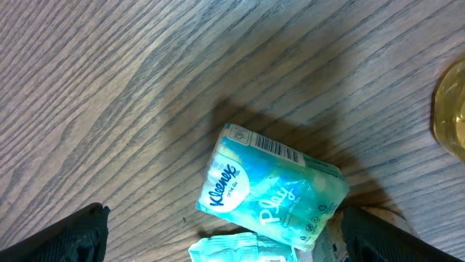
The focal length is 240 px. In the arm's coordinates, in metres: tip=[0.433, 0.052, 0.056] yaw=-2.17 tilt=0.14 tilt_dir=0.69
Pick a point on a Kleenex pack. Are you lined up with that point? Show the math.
Kleenex pack: pixel (269, 193)
Spot straight below the gripper: (238, 171)
Offset right in the picture ≈ 0.016 m
Offset up in the picture ≈ -0.012 m
Picture right, in the arm's axes = (cos(yaw), sin(yaw)) = (cos(-2.17), sin(-2.17)) = (-0.564, -0.826)
Picture up, in the arm's axes = (-sin(yaw), cos(yaw)) = (0.826, -0.564)
Move = offset right × picture right + offset up × picture up = 0.016 × (-0.564, -0.826) + (-0.012) × (0.826, -0.564) = (-0.019, -0.006) m
New position = tip + move = (0.433, 0.052) + (-0.019, -0.006) = (0.414, 0.046) m
Length of the move = √((-0.019)² + (-0.006)²) = 0.01992 m
Lined up (within 0.02 m)? 0.01992 < 0.02, so yes
